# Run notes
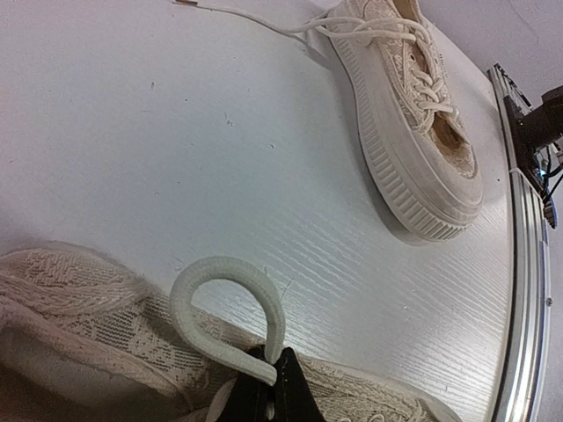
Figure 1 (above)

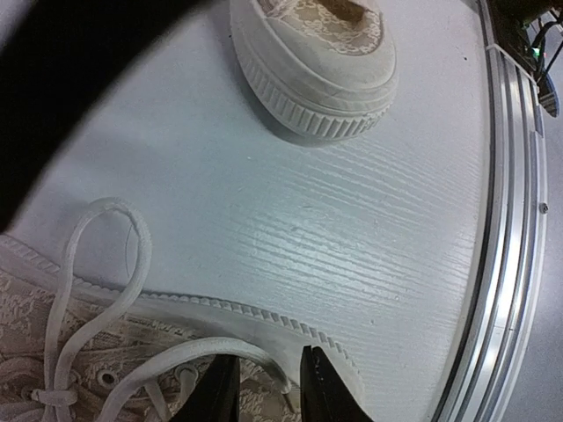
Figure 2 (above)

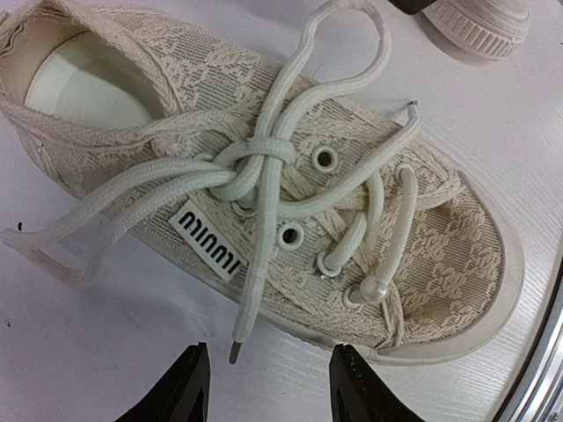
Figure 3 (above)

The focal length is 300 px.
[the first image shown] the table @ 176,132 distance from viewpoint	6.3 inches.
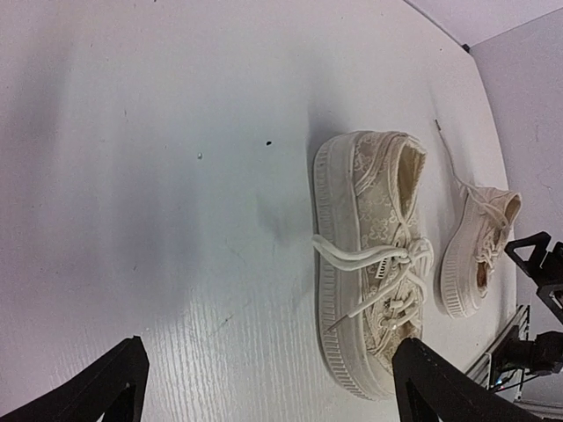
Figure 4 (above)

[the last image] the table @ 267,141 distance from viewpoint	9.5 inches.
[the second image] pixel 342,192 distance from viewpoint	7.0 inches.
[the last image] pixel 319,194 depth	9.7 inches.
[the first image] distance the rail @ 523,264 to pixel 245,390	13.6 inches.
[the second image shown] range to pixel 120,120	5.9 inches.
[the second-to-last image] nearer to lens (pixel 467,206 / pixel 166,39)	Pixel 166,39.
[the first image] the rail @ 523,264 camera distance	10.0 inches.
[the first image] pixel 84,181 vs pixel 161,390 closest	Pixel 161,390.
